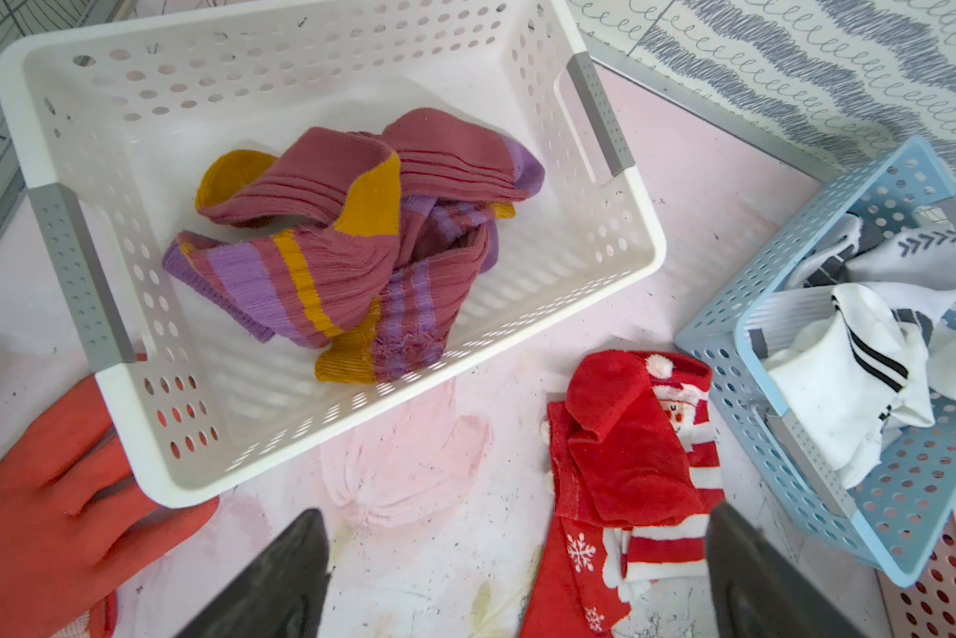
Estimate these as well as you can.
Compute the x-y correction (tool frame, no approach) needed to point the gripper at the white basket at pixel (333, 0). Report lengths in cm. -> 10.3 centimeters to the left, 10.5 centimeters up
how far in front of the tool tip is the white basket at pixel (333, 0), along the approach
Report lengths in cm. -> 22.7 centimeters
